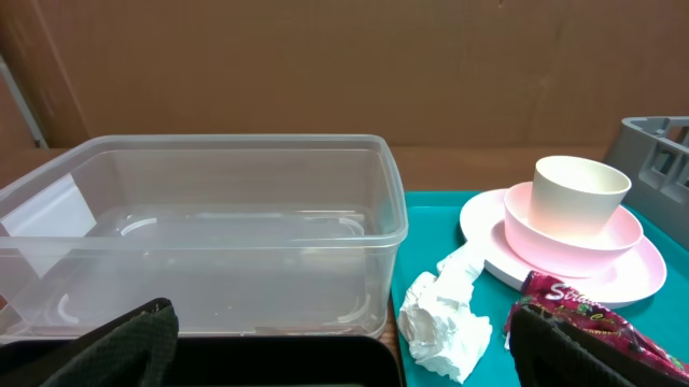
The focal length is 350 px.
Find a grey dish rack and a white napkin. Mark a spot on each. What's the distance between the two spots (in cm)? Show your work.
Grey dish rack: at (649, 149), depth ≈ 39.3 cm
White napkin: at (446, 333), depth ≈ 22.0 cm
Difference across the image ≈ 31.4 cm
Depth difference = 39.3 - 22.0 = 17.3 cm
Distance = √(difference across the image² + depth difference²) = √(31.4² + 17.3²) = 35.9 cm
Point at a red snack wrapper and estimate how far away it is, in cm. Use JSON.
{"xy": [549, 295], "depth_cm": 25.2}
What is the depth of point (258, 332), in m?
0.276
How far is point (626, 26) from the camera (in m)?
0.525
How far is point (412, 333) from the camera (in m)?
0.243
